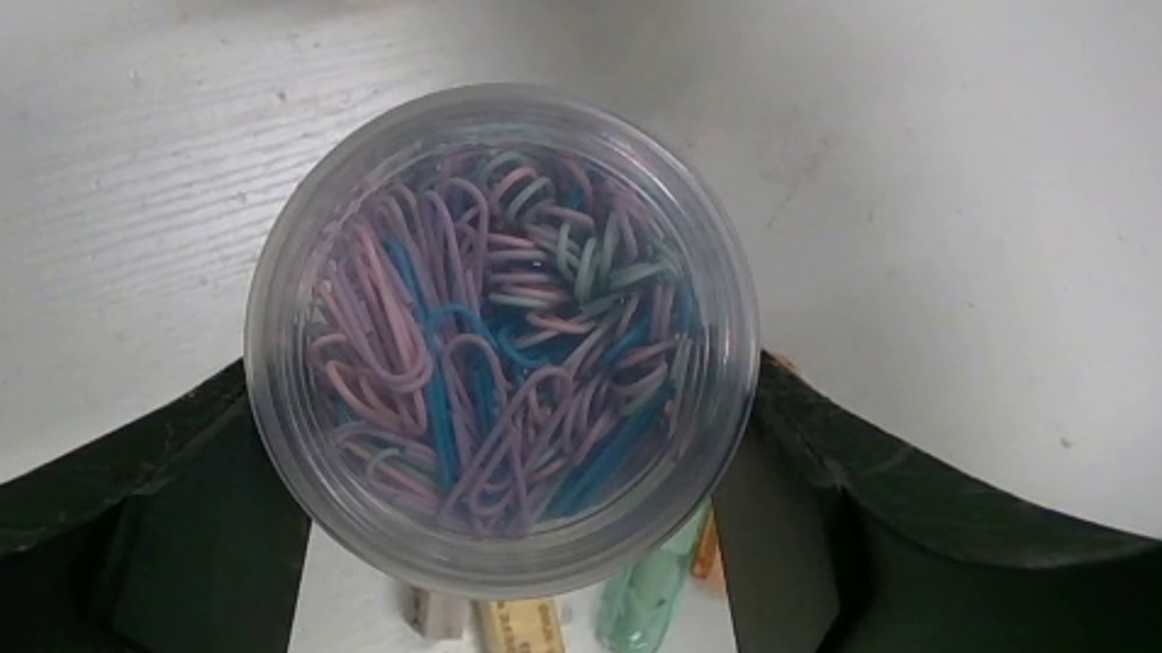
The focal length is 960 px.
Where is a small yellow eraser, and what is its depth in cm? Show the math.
Pixel: (522, 632)
Edges: (483, 642), (559, 628)
Apparent span = sqrt((559 - 483)^2 + (642 - 628)^2) = 77 px
Real span: about 2.4 cm
Distance = focal length * real span / apparent span = 960 * 2.4 / 77 = 29.9 cm
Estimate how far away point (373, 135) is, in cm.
11.5
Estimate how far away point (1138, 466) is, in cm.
41.4
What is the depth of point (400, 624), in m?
0.295
